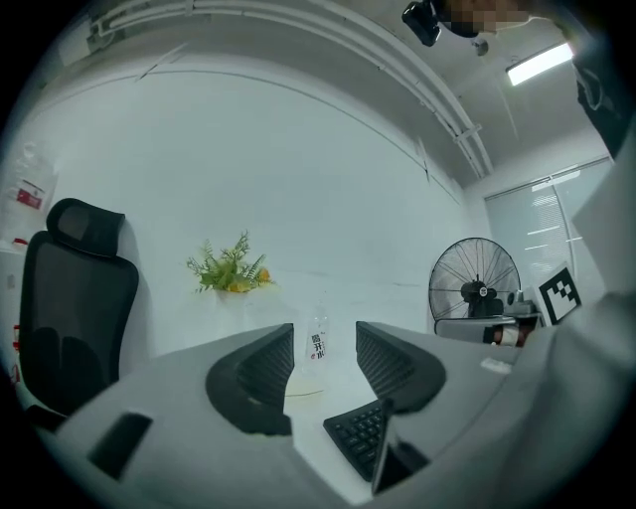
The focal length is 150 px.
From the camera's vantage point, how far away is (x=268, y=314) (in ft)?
1.495

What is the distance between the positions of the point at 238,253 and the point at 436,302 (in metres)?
1.137

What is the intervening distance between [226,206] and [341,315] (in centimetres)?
58.5

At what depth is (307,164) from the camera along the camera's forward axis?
604mm

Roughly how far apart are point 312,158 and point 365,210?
1.151ft

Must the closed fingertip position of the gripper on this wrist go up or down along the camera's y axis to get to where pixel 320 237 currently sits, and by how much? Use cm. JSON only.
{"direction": "up", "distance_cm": 11.7}

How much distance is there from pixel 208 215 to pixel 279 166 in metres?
0.330

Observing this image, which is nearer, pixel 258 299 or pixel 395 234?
pixel 258 299

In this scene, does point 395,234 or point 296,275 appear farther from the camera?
point 395,234

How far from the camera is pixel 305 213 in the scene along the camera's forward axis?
569mm

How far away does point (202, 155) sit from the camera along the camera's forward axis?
41.4 centimetres

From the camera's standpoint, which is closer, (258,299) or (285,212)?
(258,299)

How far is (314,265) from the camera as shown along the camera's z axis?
21.81 inches

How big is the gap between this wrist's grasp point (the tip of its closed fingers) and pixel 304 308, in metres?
0.432

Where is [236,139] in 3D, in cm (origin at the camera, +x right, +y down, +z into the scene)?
(-34.5, -46.4, 47.6)

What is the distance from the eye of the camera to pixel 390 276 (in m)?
0.721

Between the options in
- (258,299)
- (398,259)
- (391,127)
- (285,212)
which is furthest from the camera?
(391,127)

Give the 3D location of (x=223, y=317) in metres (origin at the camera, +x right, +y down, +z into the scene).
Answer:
(-0.210, 0.139, 0.275)

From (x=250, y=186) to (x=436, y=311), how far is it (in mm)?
1244

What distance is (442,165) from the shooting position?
60.66 inches

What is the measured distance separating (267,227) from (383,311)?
25.03 inches

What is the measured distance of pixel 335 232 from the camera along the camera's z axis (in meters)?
0.615

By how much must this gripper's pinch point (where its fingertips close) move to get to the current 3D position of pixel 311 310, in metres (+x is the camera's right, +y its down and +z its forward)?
(-0.042, 0.154, 0.412)

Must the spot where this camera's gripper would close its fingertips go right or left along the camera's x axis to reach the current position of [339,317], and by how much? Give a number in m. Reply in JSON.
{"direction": "right", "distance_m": 0.065}

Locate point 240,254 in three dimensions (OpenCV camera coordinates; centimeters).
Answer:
(-17.6, 0.4, 30.8)

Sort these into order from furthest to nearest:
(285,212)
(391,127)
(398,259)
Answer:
(391,127)
(398,259)
(285,212)

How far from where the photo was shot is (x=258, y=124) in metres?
0.525
